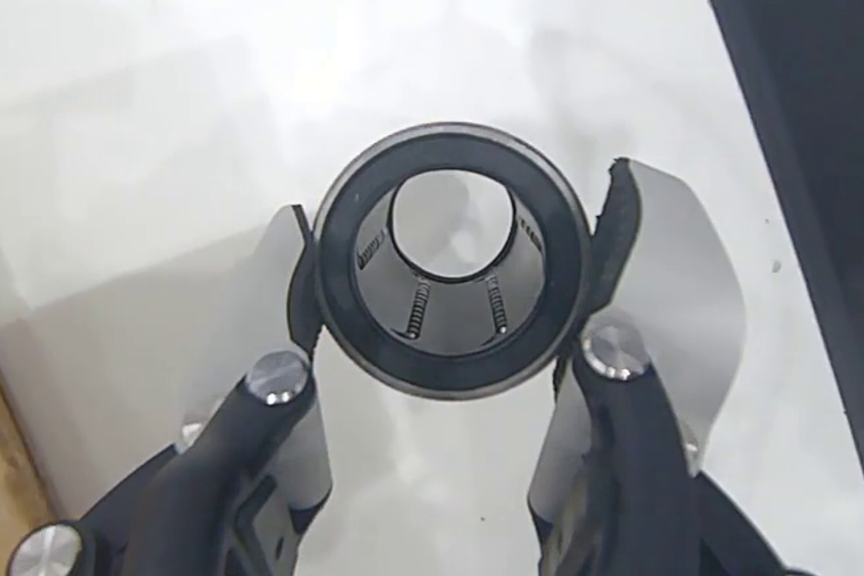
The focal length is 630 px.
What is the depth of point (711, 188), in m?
0.210
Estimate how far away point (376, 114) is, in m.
0.213
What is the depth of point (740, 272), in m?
0.213
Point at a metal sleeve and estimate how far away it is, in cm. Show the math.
Position in the image: (455, 372)
Edges: (368, 372), (535, 149)
Size in the image = √((535 − 368)² + (372 − 149)²) = 279 px
Physical size ≈ 5.2 cm
Depth = focal length × physical size ÷ size in the image = 630 × 5.2 ÷ 279 = 11.7 cm
